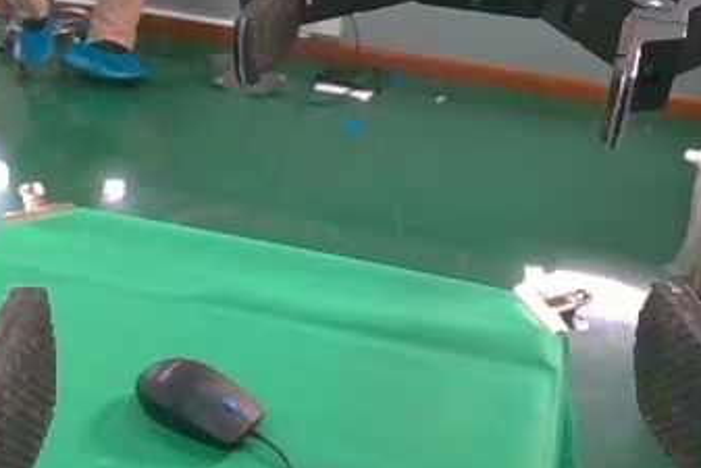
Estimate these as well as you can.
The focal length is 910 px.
### What's the distance from my viewpoint to the mouse at (x=194, y=400)?
Measured from the camera, the mouse at (x=194, y=400) is 0.696 meters away.

### Could you tell me the width of the mouse at (x=194, y=400)?
The real-world width of the mouse at (x=194, y=400) is close to 0.054 meters.

### What is the maximum extent of the mouse at (x=194, y=400)?
Lengthwise, the mouse at (x=194, y=400) comes in at around 0.097 meters.

